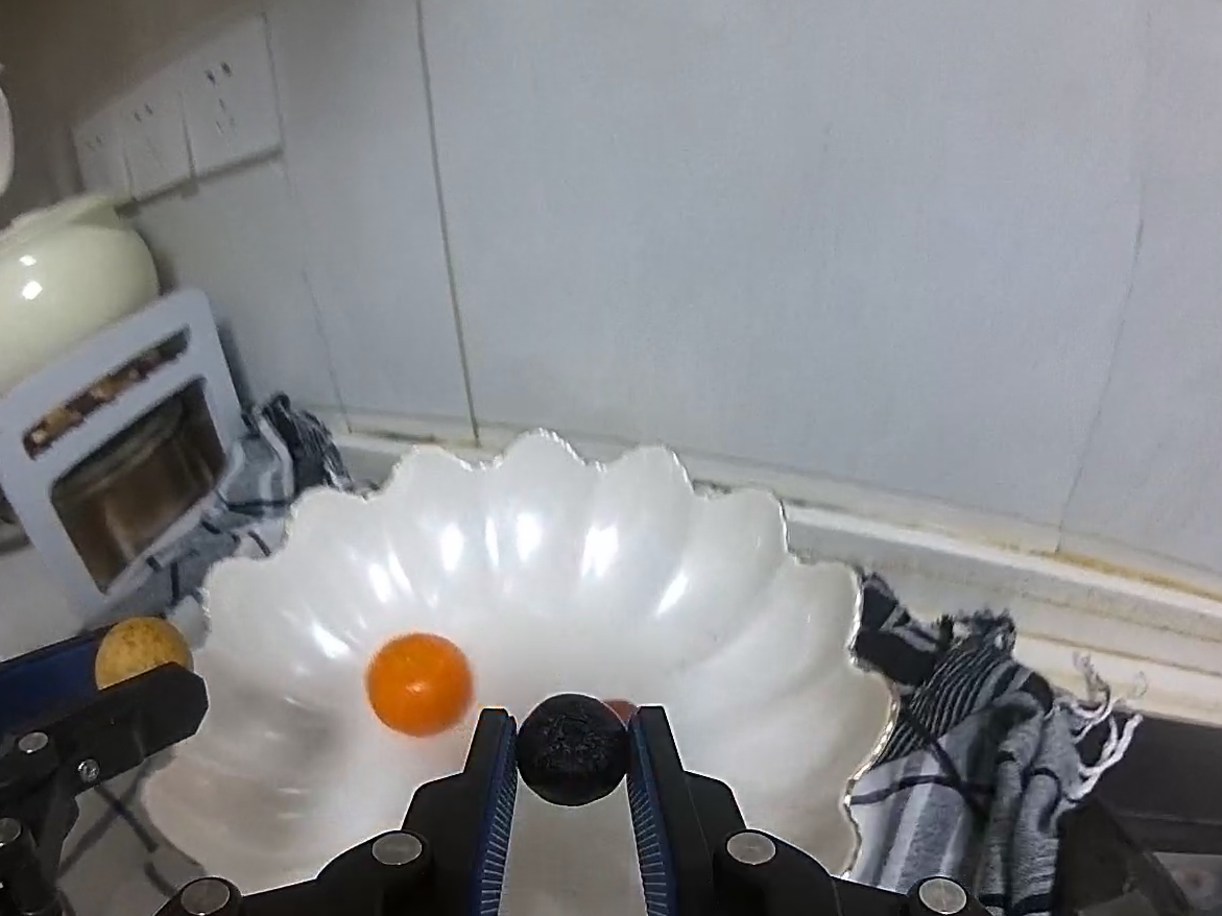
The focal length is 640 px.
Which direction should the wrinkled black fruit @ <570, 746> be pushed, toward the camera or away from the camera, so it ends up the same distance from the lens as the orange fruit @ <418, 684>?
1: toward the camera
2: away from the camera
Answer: 2
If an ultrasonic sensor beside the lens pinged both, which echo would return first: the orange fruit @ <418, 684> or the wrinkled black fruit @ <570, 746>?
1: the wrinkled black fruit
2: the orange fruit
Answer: 1
